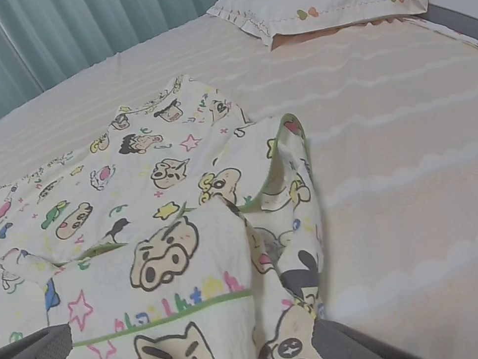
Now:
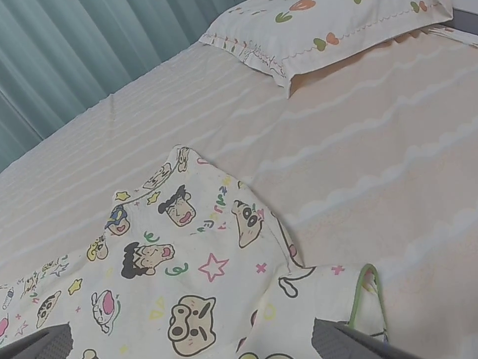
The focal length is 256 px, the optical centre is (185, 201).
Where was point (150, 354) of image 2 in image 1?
[135, 192]
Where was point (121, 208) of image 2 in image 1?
[123, 115]
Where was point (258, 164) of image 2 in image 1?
[235, 88]
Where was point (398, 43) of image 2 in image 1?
[373, 24]
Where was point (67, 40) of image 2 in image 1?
out of view
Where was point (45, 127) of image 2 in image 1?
[47, 79]
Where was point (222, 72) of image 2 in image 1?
[222, 36]
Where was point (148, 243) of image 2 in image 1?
[142, 134]
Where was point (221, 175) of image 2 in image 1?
[204, 87]
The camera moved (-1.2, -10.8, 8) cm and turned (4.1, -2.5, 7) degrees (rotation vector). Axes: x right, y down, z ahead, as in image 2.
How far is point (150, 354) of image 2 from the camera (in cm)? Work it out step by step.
Match in image 1: (135, 192)
Lens distortion: too large to triangulate
Depth by eye ≈ 18.8 cm
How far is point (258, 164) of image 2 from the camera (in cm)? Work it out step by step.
Match in image 1: (235, 88)
Lens distortion: too large to triangulate
Depth by eye ≈ 28.7 cm
